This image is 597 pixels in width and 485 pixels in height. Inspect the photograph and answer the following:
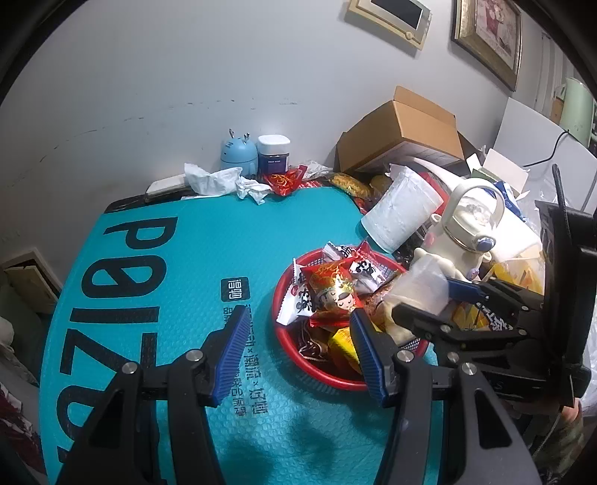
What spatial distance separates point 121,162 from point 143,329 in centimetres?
41.5

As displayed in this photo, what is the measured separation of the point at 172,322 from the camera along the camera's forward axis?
9.82 inches

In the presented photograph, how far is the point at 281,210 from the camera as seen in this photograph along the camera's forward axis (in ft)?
1.410

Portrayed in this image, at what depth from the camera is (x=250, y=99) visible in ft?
1.355

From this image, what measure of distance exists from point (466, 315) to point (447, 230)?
0.118m

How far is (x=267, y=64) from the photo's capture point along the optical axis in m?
0.365

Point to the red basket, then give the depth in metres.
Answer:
(315,371), 0.178 metres

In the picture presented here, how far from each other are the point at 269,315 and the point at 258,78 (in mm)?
467

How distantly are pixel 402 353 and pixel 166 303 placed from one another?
0.953 feet

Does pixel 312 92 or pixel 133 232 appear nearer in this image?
pixel 133 232

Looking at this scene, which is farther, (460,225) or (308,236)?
(308,236)

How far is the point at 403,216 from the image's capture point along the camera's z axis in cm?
32.6

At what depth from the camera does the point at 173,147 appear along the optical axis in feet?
1.407

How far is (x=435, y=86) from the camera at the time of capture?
462mm

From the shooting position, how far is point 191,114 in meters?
0.393

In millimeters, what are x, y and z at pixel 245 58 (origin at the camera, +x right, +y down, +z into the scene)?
(-107, -404, 342)

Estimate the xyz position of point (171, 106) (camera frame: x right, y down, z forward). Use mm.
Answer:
(-269, -313, 362)

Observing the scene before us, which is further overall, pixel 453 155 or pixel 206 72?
pixel 453 155
